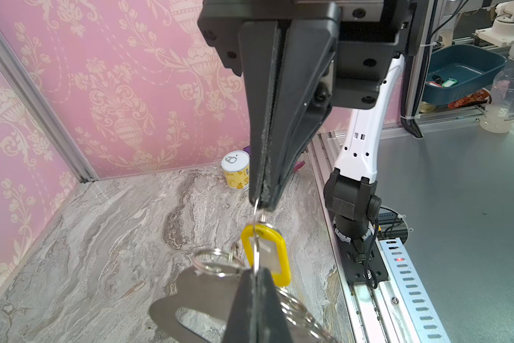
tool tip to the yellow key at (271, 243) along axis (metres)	0.026
